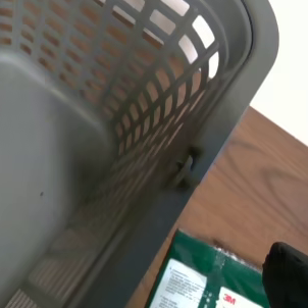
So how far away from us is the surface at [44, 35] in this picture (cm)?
38.9
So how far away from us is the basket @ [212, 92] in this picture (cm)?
22.3
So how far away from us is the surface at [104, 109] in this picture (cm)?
44.3
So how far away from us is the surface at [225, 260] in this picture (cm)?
44.6
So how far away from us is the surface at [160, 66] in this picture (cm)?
32.8
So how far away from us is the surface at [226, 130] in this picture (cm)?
19.2
